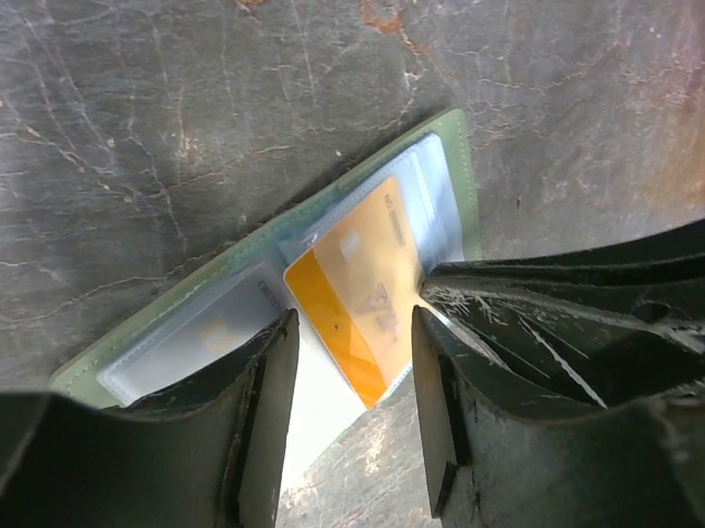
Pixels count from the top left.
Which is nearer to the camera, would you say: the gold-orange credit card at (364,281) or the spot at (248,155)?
The nearer one is the spot at (248,155).

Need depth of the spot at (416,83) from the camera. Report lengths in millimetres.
157 mm, roughly.

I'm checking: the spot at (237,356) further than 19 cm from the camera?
No.

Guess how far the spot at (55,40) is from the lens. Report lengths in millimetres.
I'd estimate 95 mm.

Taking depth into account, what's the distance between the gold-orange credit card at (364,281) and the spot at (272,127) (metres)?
That's roughly 0.06 m.

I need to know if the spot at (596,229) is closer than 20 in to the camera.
Yes.

